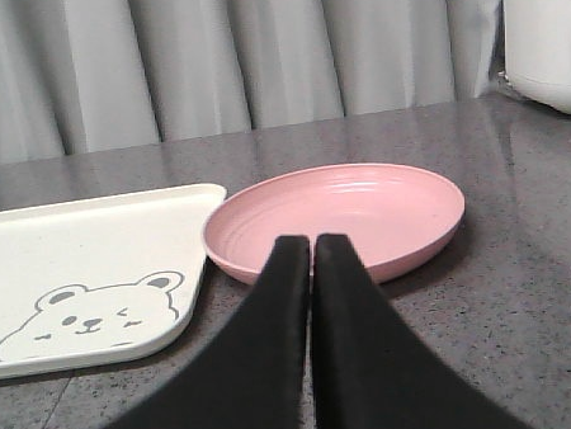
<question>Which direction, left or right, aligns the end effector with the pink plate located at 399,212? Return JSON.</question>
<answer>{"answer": "right"}</answer>
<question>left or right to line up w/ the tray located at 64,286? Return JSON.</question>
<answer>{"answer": "left"}</answer>
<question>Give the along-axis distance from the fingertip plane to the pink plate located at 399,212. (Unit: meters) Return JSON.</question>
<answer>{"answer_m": 0.337}</answer>
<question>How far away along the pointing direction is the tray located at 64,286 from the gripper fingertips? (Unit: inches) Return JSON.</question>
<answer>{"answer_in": 11.6}</answer>
